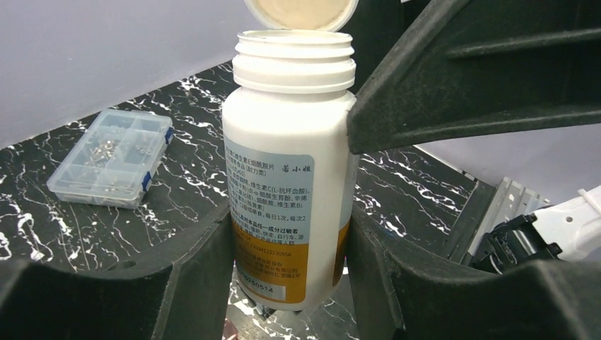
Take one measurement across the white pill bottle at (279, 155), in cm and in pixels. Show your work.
Actual size ≈ 4.1 cm
Opposite edges: (225, 155), (352, 155)
Size in the image = 352 − 225 = 127 px
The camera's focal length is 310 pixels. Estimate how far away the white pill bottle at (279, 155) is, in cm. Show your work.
Distance = focal length × actual size / size in the image = 310 × 4.1 / 127 = 10.0 cm
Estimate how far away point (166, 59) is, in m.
0.72
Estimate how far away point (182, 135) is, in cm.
64.0
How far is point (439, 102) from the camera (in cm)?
8.6
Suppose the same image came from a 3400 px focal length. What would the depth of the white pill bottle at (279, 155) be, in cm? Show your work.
Distance = focal length × actual size / size in the image = 3400 × 4.1 / 127 = 109.8 cm
